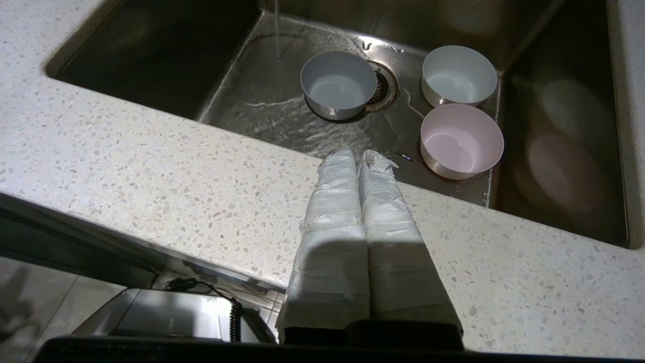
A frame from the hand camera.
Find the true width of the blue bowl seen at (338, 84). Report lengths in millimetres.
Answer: Somewhere near 119 millimetres.
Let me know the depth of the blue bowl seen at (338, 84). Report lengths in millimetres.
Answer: About 552 millimetres.
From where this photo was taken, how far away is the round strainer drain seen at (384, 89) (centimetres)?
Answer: It's 56.3 centimetres away.
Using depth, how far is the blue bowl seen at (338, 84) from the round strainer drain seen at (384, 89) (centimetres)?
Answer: Straight line: 8.0 centimetres.
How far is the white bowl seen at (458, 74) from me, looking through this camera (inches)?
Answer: Around 22.2 inches.
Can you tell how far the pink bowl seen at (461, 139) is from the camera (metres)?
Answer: Looks like 0.508 metres.
